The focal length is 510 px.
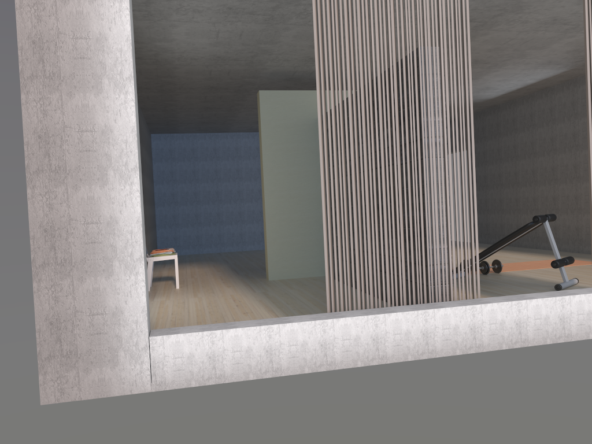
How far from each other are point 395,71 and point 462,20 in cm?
64

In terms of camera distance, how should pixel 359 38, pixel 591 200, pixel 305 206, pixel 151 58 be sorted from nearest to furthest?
pixel 359 38
pixel 591 200
pixel 151 58
pixel 305 206

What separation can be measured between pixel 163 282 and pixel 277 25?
3799mm

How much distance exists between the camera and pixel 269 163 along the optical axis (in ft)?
22.3

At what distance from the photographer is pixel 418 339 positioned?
3.23m

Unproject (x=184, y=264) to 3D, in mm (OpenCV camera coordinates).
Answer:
(-2078, 789, 9525)

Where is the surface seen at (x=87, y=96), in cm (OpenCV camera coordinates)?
(-113, -68, 278)

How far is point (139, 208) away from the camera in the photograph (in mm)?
2846

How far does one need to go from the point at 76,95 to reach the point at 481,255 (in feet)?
14.7

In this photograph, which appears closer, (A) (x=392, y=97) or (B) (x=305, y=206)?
(A) (x=392, y=97)

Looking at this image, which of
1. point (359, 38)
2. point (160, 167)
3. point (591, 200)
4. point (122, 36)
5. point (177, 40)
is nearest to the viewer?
point (122, 36)

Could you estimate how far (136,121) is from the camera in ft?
9.44

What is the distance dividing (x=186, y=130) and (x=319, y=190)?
17.8 ft

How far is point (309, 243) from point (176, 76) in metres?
2.84

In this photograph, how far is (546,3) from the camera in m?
4.86

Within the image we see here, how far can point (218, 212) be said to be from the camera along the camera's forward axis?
11.9 metres

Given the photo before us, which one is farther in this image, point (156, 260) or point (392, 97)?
point (156, 260)

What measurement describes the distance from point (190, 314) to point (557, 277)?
4124 millimetres

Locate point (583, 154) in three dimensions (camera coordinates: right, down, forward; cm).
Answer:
(448, -106, 800)

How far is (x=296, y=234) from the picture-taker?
688cm

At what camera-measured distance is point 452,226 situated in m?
3.49

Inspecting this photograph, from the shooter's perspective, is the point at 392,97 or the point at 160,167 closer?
the point at 392,97

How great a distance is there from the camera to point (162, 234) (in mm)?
11611
